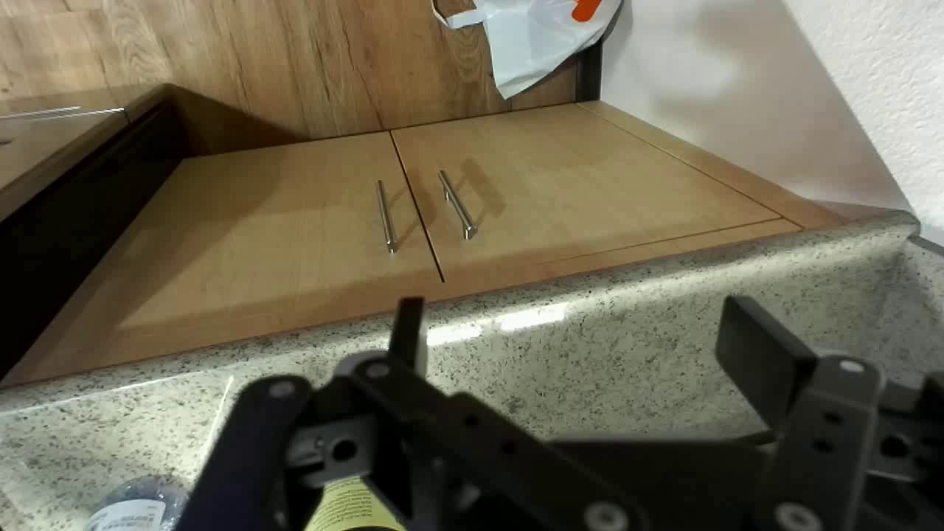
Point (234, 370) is 0 cm above the countertop.
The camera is 38 cm above the countertop.
